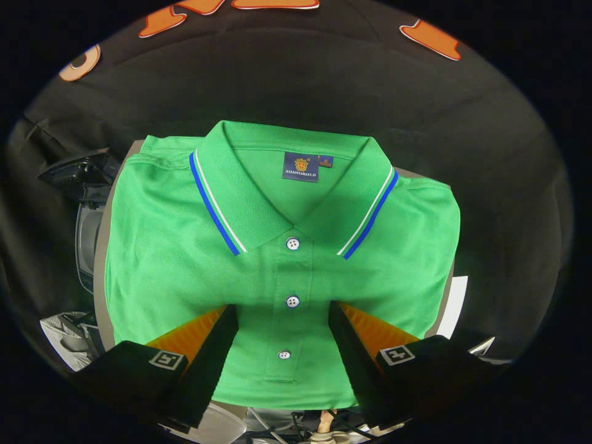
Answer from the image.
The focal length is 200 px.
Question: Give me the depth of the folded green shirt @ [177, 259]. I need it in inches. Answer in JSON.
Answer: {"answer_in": 5.4}

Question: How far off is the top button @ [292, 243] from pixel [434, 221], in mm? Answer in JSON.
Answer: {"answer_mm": 141}

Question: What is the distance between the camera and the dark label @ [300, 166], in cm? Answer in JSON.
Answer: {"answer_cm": 16.4}

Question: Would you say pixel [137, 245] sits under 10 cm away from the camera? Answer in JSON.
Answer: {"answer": false}

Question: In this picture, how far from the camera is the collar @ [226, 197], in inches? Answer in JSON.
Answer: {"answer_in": 5.7}

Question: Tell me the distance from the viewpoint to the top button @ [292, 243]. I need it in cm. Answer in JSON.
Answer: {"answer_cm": 14.6}

